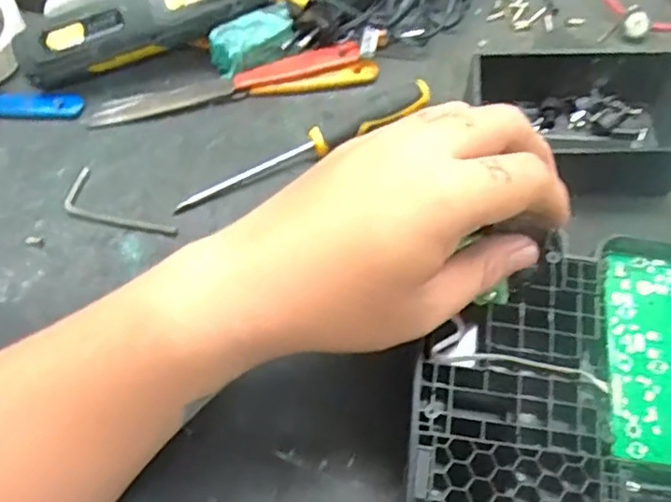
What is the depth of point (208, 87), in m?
0.398
